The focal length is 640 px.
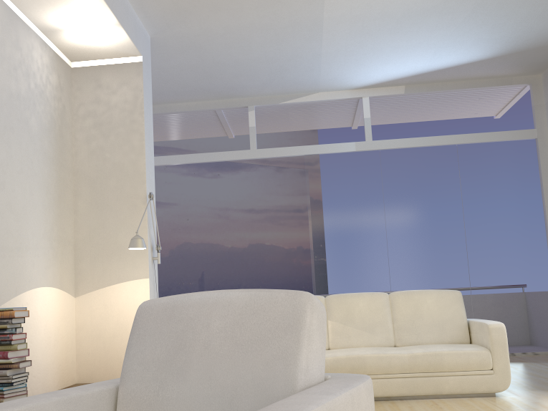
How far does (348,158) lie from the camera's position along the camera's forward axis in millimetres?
8523

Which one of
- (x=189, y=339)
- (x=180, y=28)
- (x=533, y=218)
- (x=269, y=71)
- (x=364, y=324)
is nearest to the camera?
(x=189, y=339)

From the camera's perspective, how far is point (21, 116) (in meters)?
4.95

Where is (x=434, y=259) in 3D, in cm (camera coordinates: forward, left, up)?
(827, -206, -70)

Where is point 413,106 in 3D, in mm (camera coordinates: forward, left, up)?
(9259, -1999, 1421)

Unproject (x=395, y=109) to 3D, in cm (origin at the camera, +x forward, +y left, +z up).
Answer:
(938, -177, 139)

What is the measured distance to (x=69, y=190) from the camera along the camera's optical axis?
586 centimetres

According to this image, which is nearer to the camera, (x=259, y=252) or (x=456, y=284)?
(x=456, y=284)

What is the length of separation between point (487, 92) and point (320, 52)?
9.45 ft

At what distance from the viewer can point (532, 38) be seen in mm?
7272

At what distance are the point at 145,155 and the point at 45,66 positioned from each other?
1.17 meters

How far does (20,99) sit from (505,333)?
4.23 m

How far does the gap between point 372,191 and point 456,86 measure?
178 centimetres

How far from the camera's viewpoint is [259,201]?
14.7 meters

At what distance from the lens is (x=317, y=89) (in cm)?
850

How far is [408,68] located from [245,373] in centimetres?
674

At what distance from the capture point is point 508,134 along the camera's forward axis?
8.42 m

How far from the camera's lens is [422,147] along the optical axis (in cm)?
849

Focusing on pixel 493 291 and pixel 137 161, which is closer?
pixel 137 161

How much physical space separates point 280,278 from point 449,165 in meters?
7.00

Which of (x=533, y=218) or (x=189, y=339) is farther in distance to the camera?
(x=533, y=218)

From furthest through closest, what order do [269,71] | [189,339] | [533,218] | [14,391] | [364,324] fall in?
[533,218] > [269,71] > [364,324] > [14,391] > [189,339]

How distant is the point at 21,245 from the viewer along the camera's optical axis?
4.77 metres
